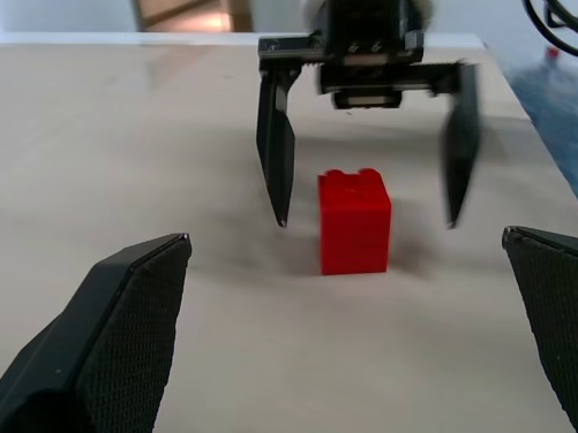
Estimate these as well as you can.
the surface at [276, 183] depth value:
21.9 cm
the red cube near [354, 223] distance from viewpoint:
19.4 cm
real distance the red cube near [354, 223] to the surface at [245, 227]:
7.3 cm
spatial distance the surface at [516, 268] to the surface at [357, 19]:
14.4 cm
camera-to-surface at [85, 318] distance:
6.5 cm
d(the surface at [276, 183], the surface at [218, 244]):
4.5 cm
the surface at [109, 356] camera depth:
6.4 cm
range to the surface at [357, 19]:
19.9 cm
